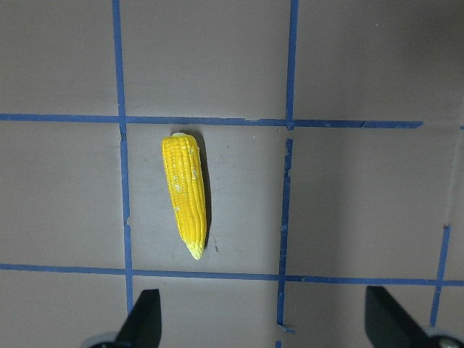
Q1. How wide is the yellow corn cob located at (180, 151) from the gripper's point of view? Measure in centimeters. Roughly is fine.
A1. About 5 centimeters, judging by the image.

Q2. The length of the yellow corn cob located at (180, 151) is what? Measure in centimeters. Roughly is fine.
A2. Maybe 18 centimeters.

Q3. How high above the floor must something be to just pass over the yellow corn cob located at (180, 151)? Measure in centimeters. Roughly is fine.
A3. Its top is 5 centimeters up.

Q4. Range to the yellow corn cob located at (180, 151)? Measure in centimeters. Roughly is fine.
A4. Approximately 44 centimeters.

